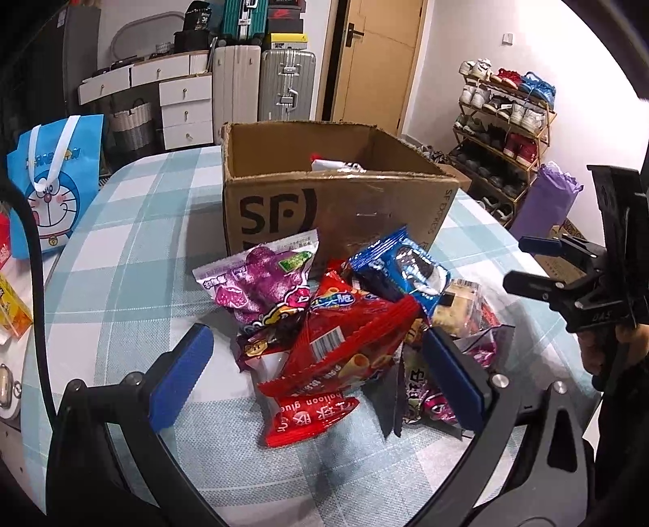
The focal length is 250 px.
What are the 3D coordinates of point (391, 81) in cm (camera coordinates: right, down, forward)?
(95.7, -224.0, 255.3)

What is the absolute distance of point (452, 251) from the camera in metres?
0.344

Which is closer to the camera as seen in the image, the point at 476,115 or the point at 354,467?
the point at 354,467

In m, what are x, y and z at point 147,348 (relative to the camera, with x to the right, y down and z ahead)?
(-0.170, 0.094, 0.197)

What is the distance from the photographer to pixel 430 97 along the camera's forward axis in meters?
2.465

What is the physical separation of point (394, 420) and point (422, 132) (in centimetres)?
341.0

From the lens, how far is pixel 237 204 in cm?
19.4

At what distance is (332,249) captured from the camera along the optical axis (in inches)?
10.39

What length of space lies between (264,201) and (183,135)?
212.7cm

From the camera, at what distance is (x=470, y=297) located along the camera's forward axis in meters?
0.176

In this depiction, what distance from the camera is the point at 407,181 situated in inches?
8.87

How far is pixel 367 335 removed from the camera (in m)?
0.131

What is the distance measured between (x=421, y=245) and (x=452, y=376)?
260 millimetres

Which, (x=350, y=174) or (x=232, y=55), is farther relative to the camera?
(x=232, y=55)

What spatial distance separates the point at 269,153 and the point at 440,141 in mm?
2887

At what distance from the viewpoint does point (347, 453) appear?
156 mm

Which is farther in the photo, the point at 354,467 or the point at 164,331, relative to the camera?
the point at 164,331

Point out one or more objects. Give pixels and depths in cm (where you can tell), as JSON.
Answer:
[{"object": "desk", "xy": [134, 259], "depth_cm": 27.8}, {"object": "blue sandwich-cookie pack", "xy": [402, 271], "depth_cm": 22.5}, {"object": "blue cartoon tote bag", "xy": [53, 182]}, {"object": "open cardboard box", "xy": [325, 202], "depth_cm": 21.6}, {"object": "small red sachet", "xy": [312, 414], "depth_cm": 15.6}, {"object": "larger red wafer-roll bag", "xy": [345, 345], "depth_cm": 13.2}]
